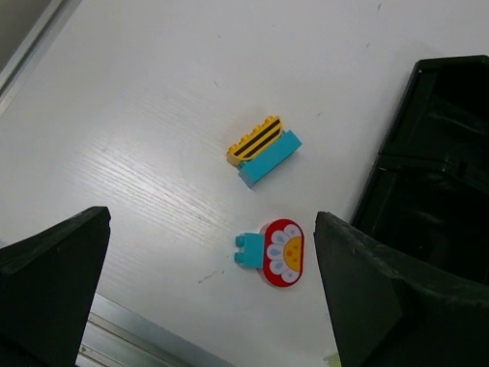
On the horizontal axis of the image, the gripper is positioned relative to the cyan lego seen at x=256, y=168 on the left.
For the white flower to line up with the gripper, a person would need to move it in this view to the left.
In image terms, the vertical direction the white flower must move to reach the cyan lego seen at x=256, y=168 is up.
